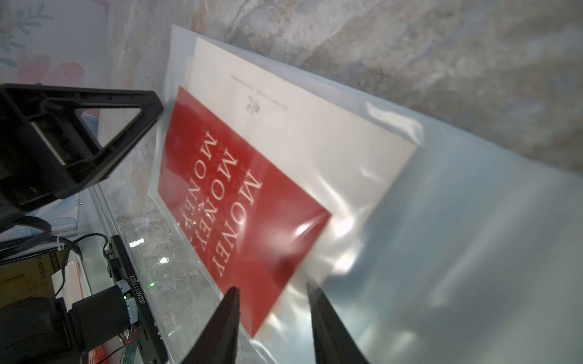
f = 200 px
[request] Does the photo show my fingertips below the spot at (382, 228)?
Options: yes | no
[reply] yes
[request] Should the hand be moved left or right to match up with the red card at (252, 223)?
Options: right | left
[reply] left
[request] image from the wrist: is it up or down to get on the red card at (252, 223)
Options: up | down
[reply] up
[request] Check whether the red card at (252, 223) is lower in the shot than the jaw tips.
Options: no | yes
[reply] no
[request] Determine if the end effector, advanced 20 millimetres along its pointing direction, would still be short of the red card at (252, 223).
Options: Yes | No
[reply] Yes
